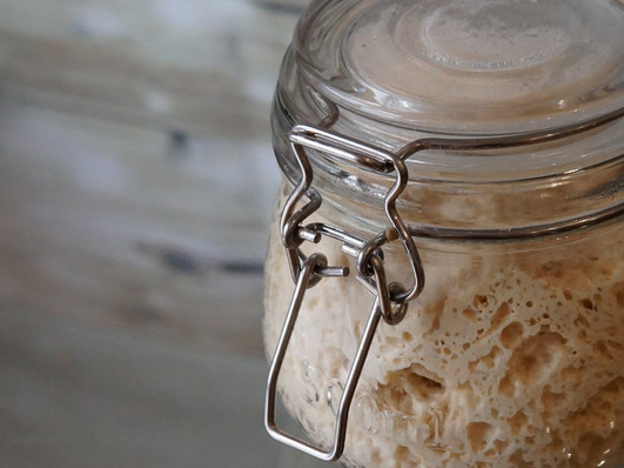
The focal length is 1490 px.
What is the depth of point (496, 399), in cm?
34.1
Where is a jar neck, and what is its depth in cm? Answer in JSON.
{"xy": [509, 169], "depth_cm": 32.9}
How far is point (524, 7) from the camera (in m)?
0.370
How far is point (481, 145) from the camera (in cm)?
32.1
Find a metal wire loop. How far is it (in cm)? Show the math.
Pixel: (321, 269)
Endpoints: (321, 458), (351, 140)
Span in the image = √((351 − 321)² + (458 − 140)²) = 319 px
Actual span ≈ 7.1 cm
Distance from the camera = focal length × actual span ÷ span in the image = 1490 × 7.1 ÷ 319 = 33.2 cm
